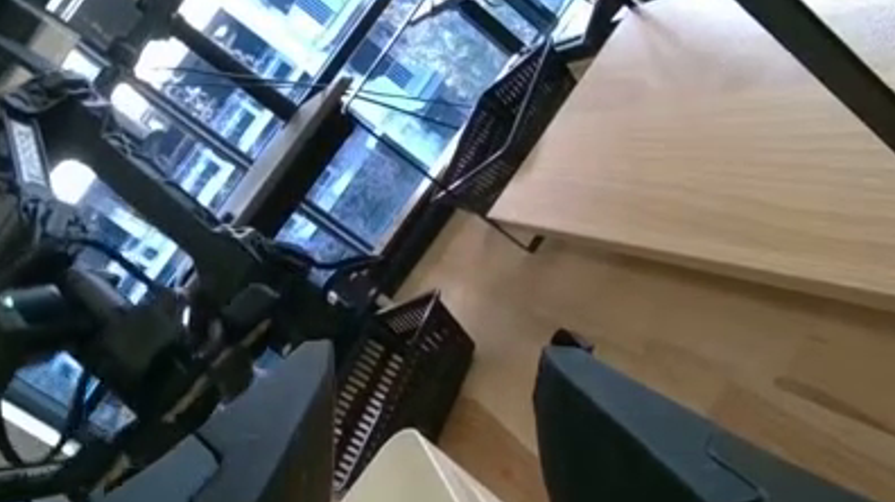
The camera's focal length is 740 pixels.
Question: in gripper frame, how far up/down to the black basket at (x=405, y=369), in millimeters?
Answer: down: 203

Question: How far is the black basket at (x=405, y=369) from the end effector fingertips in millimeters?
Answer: 404

